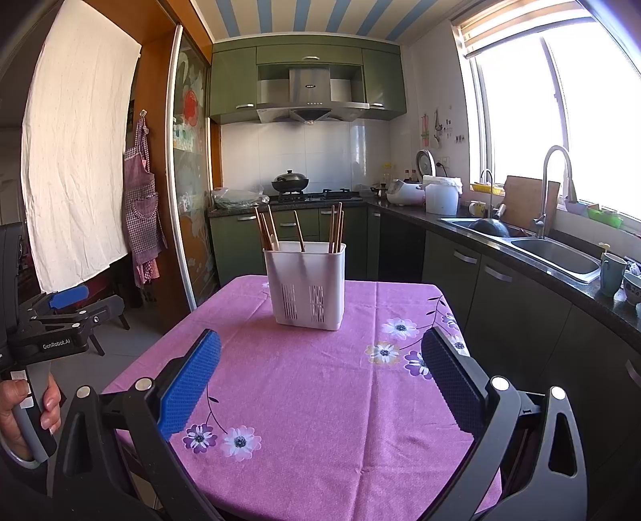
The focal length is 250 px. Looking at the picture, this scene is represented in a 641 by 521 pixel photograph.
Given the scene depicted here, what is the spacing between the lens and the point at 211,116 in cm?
169.6

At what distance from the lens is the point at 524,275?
0.523 meters

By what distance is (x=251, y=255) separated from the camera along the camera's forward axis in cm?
196.0

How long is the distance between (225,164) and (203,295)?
131.1 centimetres

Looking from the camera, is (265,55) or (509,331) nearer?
(509,331)

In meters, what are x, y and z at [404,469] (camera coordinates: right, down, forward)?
(0.094, 0.225, 0.189)

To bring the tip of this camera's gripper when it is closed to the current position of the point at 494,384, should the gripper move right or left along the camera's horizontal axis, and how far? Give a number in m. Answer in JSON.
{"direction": "right", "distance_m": 0.057}

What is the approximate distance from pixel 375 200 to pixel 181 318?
1.711 meters

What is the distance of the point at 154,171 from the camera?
44.60 inches

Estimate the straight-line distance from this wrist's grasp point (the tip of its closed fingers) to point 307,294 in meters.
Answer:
0.315

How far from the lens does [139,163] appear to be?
3.491ft

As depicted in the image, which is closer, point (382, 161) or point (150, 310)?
point (150, 310)

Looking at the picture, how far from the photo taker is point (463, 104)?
1222 mm

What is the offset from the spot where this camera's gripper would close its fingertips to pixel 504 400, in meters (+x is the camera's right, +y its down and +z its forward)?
(0.056, 0.005, -0.079)

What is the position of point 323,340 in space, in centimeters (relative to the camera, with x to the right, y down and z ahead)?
(0.9, 13.9, 43.6)

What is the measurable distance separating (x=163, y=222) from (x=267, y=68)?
161.7cm

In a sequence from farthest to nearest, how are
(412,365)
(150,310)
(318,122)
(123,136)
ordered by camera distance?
1. (318,122)
2. (150,310)
3. (123,136)
4. (412,365)

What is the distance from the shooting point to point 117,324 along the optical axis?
5.318 ft

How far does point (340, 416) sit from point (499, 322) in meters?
0.671

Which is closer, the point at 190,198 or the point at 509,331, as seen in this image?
the point at 509,331

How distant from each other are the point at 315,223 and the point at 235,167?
1.029m

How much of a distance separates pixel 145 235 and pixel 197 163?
74.1 centimetres

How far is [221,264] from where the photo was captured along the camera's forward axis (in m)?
1.949

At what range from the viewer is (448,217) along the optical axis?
47.51 inches

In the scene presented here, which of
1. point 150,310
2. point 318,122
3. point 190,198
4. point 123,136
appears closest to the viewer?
point 123,136

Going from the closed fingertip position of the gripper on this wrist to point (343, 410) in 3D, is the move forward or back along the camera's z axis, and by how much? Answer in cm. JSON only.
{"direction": "forward", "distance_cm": 15.5}

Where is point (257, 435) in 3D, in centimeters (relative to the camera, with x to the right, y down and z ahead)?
(-7.6, 21.3, 24.6)
